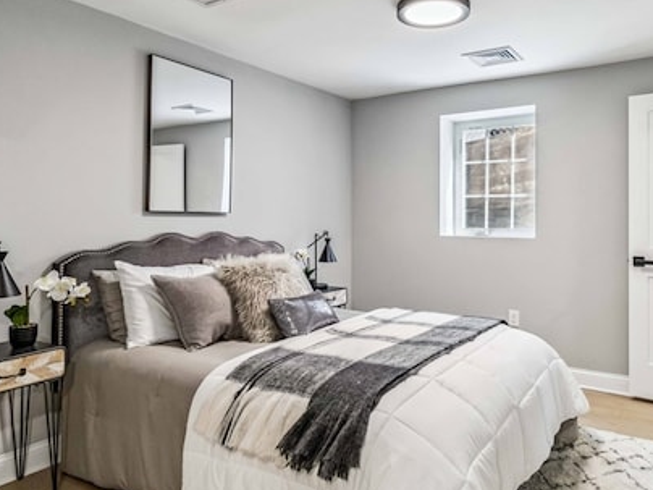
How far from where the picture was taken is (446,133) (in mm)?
4657

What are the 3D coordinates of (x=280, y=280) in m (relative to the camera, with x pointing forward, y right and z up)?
(3.04, -0.25, -0.20)

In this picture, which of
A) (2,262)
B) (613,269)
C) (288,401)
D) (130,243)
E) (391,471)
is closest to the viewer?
(391,471)

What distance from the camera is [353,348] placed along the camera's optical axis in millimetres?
2397

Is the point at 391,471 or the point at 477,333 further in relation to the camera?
the point at 477,333

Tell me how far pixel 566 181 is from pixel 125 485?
3500mm

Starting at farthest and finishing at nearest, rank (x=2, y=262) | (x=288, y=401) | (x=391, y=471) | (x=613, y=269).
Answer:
(x=613, y=269), (x=2, y=262), (x=288, y=401), (x=391, y=471)

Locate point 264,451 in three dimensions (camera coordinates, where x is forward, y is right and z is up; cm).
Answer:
(191, -21, -72)

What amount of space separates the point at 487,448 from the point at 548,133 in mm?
2975

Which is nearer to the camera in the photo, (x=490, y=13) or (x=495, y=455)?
(x=495, y=455)

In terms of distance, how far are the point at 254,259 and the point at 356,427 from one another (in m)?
1.64

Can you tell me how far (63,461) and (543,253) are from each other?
136 inches

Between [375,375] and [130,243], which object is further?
[130,243]

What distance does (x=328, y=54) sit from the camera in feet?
12.1

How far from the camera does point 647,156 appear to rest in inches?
140

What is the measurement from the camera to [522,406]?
215 centimetres

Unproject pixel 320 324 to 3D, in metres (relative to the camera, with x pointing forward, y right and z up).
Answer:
(2.92, -0.02, -0.43)

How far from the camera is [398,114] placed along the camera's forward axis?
4824mm

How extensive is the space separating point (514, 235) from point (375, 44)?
79.0 inches

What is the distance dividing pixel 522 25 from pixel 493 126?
5.09ft

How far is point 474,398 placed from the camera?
6.38 feet

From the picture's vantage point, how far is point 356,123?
5089 mm

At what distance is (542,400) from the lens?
7.70ft
